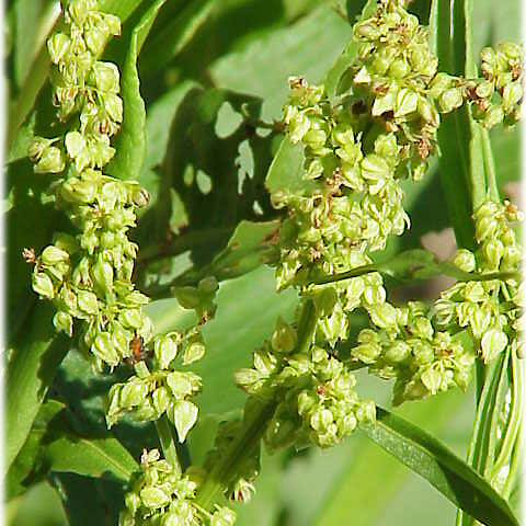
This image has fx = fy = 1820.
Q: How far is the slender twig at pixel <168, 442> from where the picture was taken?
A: 20.7 centimetres
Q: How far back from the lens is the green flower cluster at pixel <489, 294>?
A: 20.1 centimetres
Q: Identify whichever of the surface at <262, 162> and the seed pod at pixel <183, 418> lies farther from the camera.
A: the surface at <262, 162>
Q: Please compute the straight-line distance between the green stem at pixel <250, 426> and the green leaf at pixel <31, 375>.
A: 3.4 centimetres
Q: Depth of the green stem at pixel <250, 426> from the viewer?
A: 20.5 centimetres
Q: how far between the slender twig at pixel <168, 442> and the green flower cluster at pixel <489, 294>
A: 4.0 centimetres
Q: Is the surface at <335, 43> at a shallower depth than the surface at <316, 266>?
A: no
